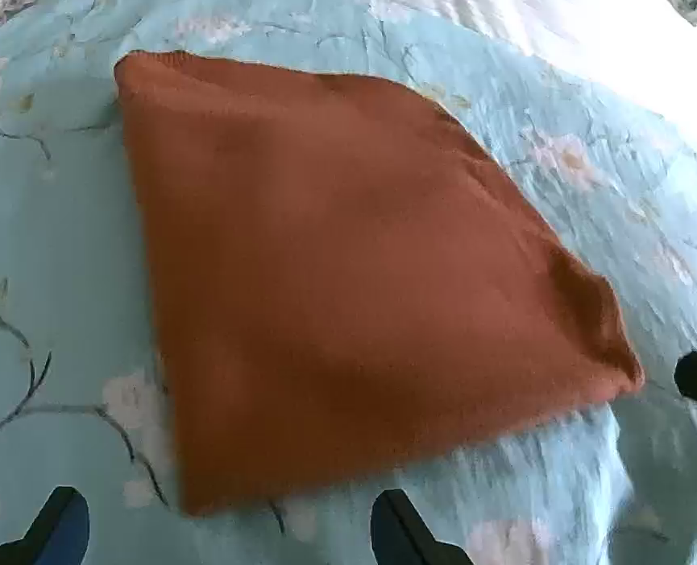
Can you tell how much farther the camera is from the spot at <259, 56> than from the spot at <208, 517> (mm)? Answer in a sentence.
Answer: Depth difference is 278 mm.
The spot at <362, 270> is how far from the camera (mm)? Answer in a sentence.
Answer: I'd say 209 mm.
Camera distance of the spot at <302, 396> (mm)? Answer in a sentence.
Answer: I'd say 165 mm.
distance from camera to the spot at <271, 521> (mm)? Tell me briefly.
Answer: Looks like 151 mm.
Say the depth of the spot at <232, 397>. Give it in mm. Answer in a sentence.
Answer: The spot at <232, 397> sits about 158 mm away.
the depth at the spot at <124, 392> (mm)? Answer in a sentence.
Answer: The depth is 169 mm.
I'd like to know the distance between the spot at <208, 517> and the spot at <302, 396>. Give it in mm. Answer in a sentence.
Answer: I get 52 mm.
